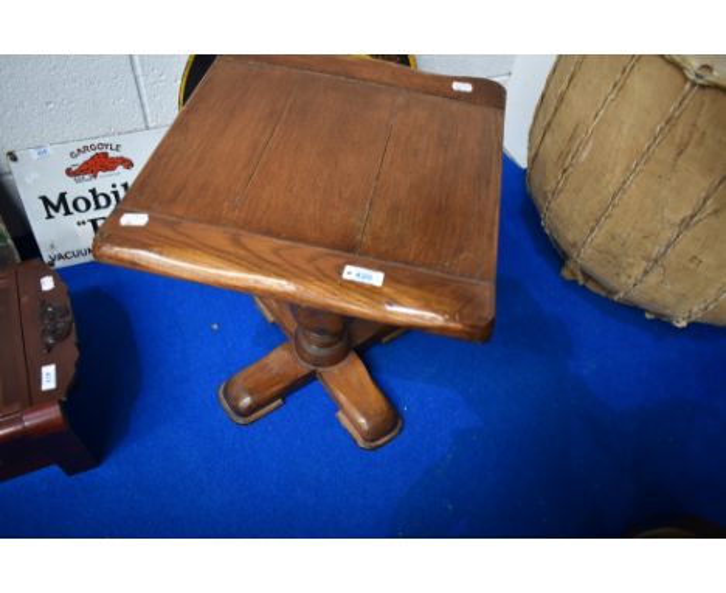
From the image, the width of the bulbous turned column at (320, 337) is estimated at nine centimetres.
The real width of the wooden stand at (326, 215) is roughly forty-two centimetres.
Measured along its longest side, the white paper label at (363, 275) is about four centimetres.
